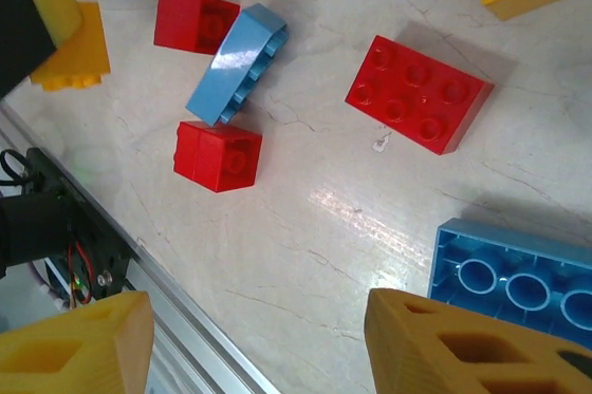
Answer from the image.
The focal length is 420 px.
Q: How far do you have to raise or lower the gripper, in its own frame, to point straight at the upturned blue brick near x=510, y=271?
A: The up/down move of the end effector in its own frame that lines it up with the upturned blue brick near x=510, y=271 is 3.0 cm down.
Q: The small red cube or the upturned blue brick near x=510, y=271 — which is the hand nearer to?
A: Looks like the upturned blue brick.
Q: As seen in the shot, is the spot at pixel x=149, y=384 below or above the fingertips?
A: In the shot, the spot at pixel x=149, y=384 is below the fingertips.
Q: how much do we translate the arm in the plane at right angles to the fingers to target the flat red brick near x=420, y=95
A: Move 6.5 cm right and 2.2 cm up to align with the flat red brick near x=420, y=95.
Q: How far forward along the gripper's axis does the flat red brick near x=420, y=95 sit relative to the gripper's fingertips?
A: About 9.1 cm, forward only.
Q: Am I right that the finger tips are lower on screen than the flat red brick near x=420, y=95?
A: Yes.
